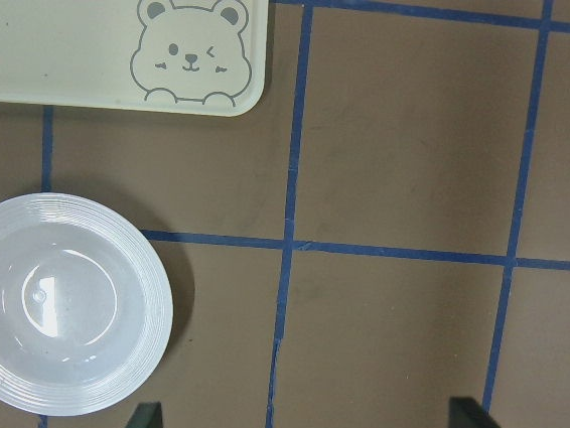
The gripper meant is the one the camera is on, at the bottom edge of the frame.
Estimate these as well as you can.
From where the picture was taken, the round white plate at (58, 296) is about 47.7 cm away.
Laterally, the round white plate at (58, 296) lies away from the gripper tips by 22.8 cm left.
